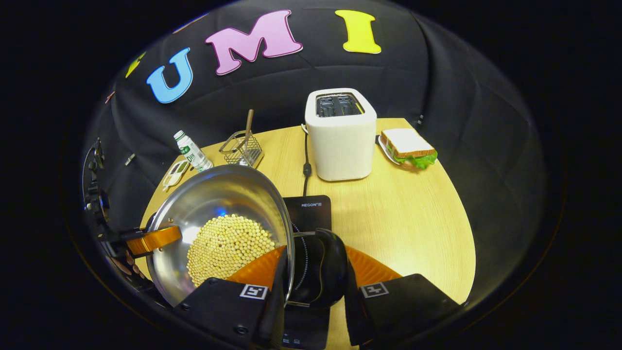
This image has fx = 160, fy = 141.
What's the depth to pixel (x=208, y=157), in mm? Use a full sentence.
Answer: Pixel (x=208, y=157) appears at a camera distance of 581 mm.
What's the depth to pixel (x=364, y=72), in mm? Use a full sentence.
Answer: Pixel (x=364, y=72) appears at a camera distance of 497 mm.
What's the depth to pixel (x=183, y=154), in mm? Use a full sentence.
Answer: Pixel (x=183, y=154) appears at a camera distance of 399 mm.
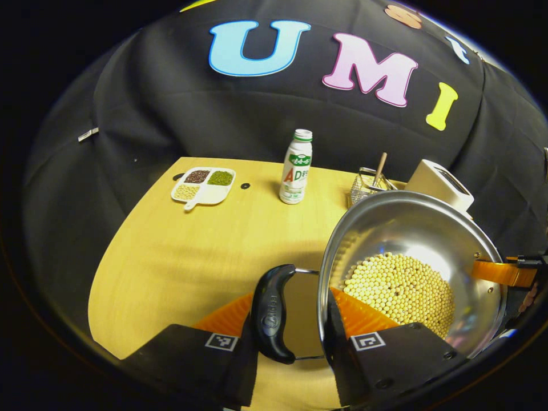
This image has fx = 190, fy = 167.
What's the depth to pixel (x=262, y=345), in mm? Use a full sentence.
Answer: Pixel (x=262, y=345) appears at a camera distance of 69 mm.
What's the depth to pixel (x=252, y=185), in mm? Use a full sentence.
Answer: Pixel (x=252, y=185) appears at a camera distance of 520 mm.
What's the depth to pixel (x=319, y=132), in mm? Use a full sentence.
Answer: Pixel (x=319, y=132) appears at a camera distance of 620 mm.
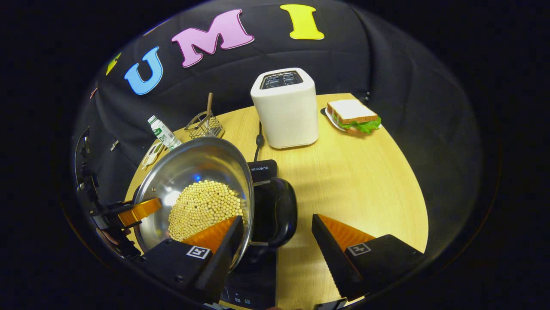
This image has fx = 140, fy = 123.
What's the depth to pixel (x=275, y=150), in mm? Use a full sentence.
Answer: Pixel (x=275, y=150) appears at a camera distance of 351 mm.
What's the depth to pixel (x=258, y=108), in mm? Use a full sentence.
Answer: Pixel (x=258, y=108) appears at a camera distance of 255 mm.
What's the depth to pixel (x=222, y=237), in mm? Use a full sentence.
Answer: Pixel (x=222, y=237) appears at a camera distance of 94 mm.
